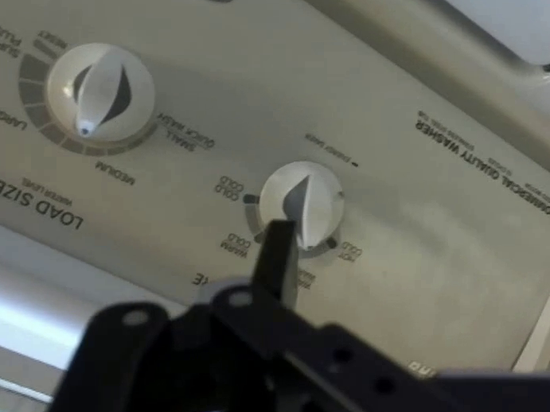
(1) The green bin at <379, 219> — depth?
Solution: I don't see any green bin in this image.
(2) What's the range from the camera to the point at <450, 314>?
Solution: 29.9 cm.
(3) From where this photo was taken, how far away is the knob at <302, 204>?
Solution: 25.3 cm.
